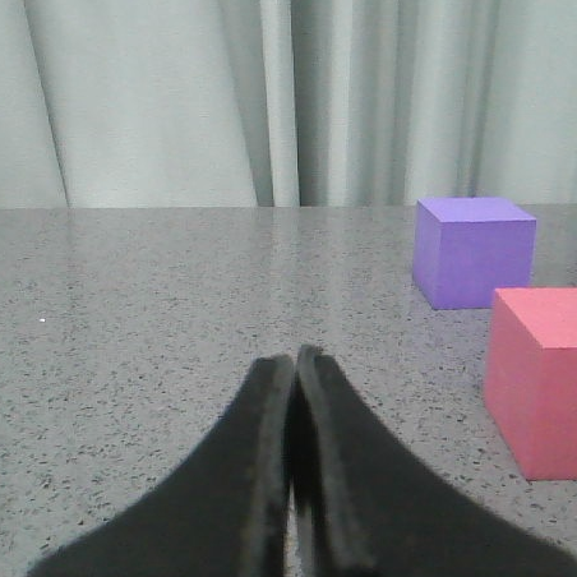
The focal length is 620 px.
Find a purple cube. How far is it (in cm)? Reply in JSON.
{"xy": [474, 248], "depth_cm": 39.4}
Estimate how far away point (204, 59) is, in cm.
61.0
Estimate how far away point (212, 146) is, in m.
0.640
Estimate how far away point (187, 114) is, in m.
0.628
